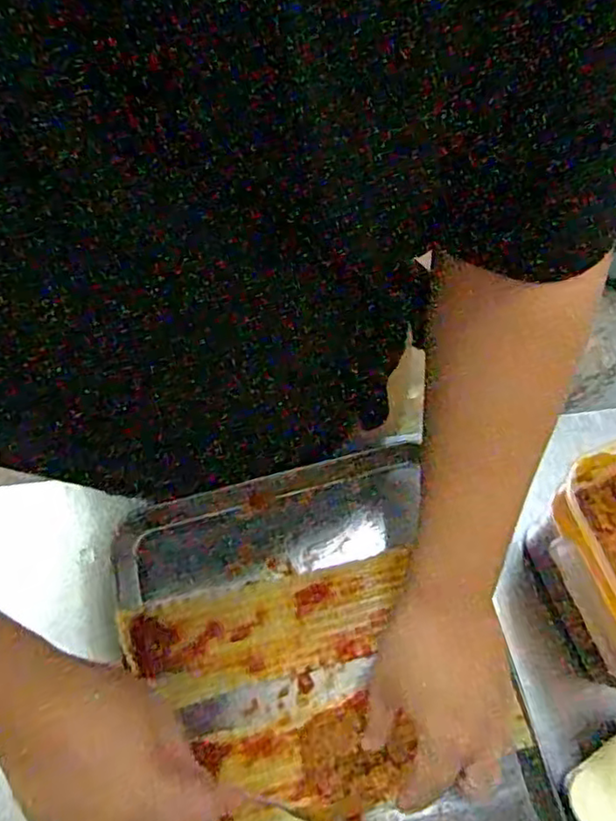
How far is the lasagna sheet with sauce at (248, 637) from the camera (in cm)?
53.0
